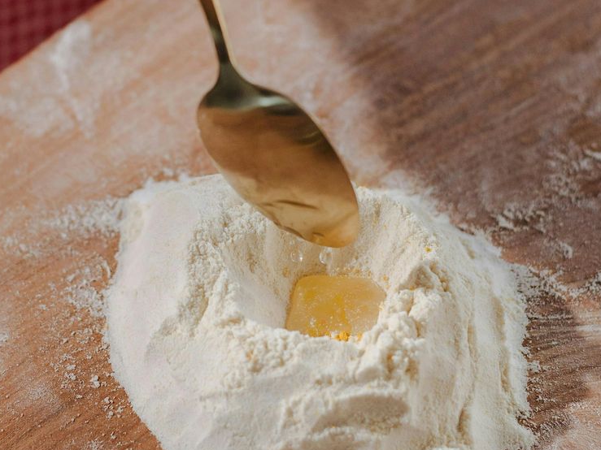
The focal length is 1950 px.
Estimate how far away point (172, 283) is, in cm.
49.1
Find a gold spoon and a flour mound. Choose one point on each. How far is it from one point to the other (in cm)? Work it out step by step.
Gold spoon: at (234, 103), depth ≈ 49.6 cm
Flour mound: at (319, 382), depth ≈ 46.5 cm
Offset in the image plane ≈ 7.0 cm
Depth offset = 49.6 - 46.5 = 3.1 cm
Distance = √(offset in the image plane² + depth offset²) = √(7.0² + 3.1²) = 7.7 cm
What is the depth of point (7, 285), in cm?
50.8
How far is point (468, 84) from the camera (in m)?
0.563
